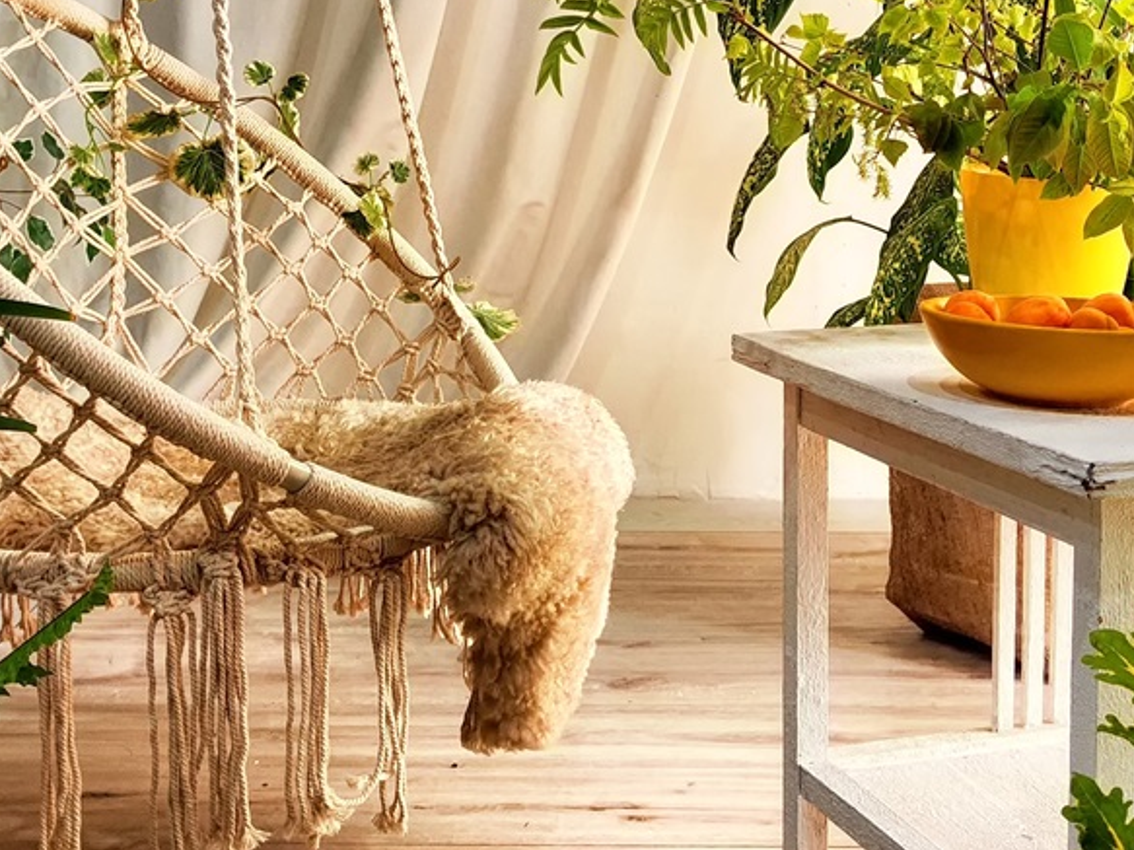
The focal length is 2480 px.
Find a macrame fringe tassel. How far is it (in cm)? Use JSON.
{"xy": [174, 755], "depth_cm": 256.1}
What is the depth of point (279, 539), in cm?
258.2
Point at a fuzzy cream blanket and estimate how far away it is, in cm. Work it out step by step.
Pixel: (498, 533)
Endpoints: (436, 407), (574, 708)
Apparent span = √((574 − 436)² + (708 − 407)²) = 331 px
Real span ≈ 35.1 cm
Distance from the camera = focal length × real span ÷ apparent span = 2480 × 35.1 ÷ 331 = 263.0 cm
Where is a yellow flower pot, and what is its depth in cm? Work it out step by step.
Pixel: (1035, 238)
Endpoints: (961, 201), (1123, 283)
Apparent span = √((1123 − 961)² + (283 − 201)²) = 182 px
Real span ≈ 16.6 cm
Distance from the camera = focal length × real span ÷ apparent span = 2480 × 16.6 ÷ 182 = 226.2 cm
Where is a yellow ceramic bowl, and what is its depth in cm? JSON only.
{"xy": [1066, 354], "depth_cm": 213.6}
